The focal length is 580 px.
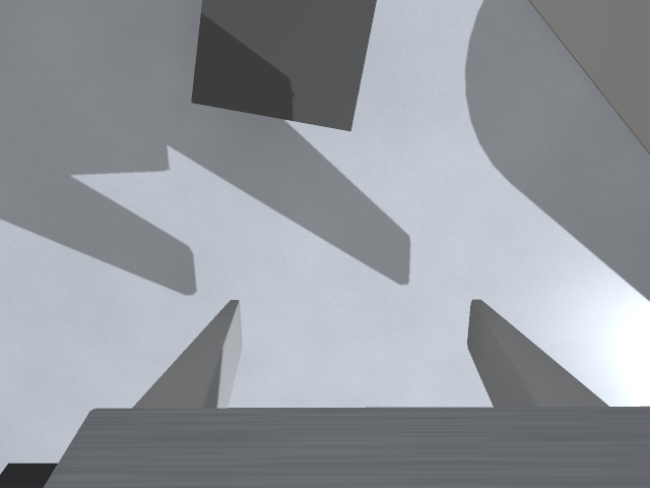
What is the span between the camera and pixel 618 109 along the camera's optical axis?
0.17m

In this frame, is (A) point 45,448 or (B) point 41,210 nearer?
(B) point 41,210

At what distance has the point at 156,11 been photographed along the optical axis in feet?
0.51

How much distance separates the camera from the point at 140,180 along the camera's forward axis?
0.17 m

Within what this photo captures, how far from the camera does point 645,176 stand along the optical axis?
179 mm

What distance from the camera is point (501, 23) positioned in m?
0.16

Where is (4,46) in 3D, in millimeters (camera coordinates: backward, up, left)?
(-158, 53, 86)

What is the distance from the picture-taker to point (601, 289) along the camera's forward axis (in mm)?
191

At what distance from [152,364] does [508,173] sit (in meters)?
0.13

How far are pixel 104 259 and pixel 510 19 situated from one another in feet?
0.45

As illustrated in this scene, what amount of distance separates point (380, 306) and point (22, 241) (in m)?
0.11

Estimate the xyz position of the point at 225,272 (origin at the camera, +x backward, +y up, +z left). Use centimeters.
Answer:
(-18.2, -0.9, 3.1)

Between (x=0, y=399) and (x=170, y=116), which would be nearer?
(x=170, y=116)

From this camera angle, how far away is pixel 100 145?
0.17 metres

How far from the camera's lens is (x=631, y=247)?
18.6 centimetres

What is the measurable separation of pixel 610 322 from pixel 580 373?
0.02 meters
